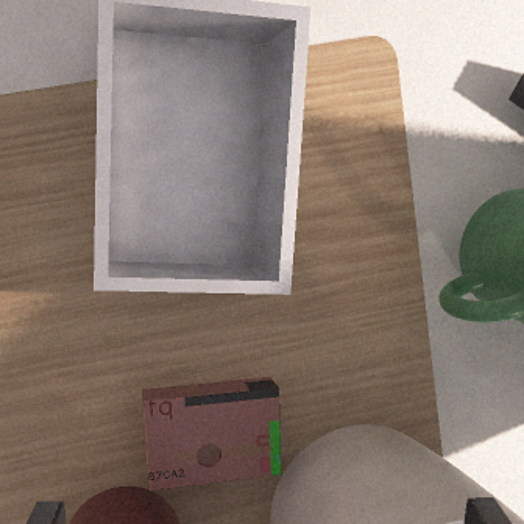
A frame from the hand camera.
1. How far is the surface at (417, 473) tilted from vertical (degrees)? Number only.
1
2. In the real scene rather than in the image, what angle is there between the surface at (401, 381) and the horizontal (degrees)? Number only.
0
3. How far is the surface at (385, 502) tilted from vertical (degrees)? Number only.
1
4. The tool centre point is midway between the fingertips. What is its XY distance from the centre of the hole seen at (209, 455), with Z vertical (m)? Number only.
0.052
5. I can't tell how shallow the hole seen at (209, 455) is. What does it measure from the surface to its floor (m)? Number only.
0.004
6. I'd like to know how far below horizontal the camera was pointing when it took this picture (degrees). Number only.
75
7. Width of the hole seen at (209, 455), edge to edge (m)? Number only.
0.013
